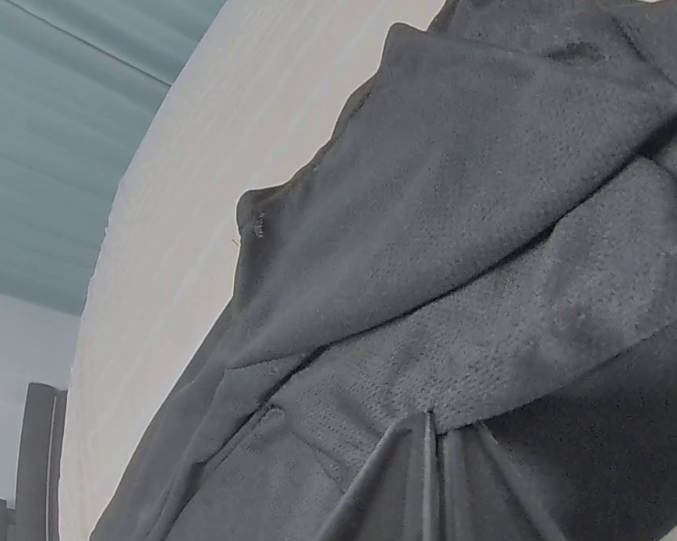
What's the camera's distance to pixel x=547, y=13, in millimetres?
Its depth is about 96 mm.
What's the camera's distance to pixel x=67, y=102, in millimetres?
Its depth is about 1459 mm.
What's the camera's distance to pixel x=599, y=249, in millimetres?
Its depth is about 75 mm.
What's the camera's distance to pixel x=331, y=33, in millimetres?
Its depth is about 274 mm.
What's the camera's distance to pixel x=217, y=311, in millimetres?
Its depth is about 279 mm.
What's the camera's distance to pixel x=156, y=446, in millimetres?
Its depth is about 254 mm.
